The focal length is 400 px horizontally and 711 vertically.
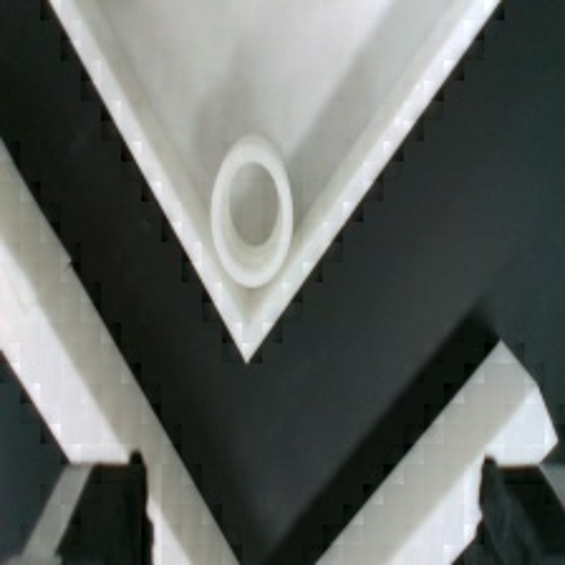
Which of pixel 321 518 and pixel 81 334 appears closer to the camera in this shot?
pixel 81 334

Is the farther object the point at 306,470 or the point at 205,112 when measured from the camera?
the point at 306,470

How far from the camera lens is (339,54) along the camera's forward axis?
17.5 centimetres

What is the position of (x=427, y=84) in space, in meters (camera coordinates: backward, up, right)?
(-0.152, 0.041, 0.053)

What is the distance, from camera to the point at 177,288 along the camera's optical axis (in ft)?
0.626

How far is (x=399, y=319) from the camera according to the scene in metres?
0.198

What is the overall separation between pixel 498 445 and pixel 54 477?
218mm

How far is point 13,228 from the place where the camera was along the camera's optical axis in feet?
0.549

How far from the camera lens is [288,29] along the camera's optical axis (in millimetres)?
172

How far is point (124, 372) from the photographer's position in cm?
18.9

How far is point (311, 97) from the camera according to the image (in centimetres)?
17.8

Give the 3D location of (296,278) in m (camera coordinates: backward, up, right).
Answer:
(-0.160, 0.000, 0.004)

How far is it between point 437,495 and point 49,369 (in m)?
0.175

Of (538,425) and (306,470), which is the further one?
(306,470)

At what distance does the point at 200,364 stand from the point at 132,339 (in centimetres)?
3.3

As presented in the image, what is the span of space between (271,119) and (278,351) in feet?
0.210

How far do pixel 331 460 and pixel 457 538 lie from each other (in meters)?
0.062

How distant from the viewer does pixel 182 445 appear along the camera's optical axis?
0.668ft

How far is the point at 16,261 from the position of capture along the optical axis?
16.3 centimetres

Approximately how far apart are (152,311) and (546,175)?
0.190 metres

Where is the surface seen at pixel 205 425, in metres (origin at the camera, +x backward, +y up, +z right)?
(-0.203, -0.042, -0.041)
